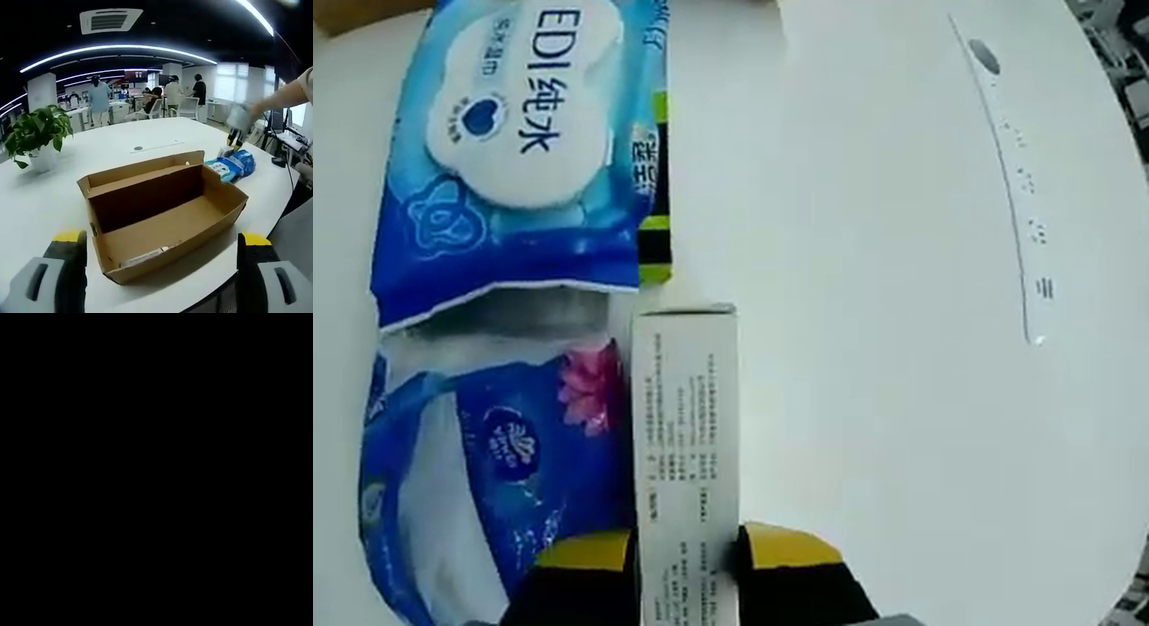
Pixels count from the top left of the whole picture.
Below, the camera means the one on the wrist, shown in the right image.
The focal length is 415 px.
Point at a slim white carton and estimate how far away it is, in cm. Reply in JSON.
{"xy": [686, 471], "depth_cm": 10.8}
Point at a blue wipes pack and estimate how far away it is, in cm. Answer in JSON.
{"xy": [529, 128], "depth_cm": 12.7}
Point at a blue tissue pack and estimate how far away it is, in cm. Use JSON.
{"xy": [480, 471], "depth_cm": 9.9}
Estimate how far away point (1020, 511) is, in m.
0.211
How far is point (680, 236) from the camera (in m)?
0.171
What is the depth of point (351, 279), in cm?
14.2
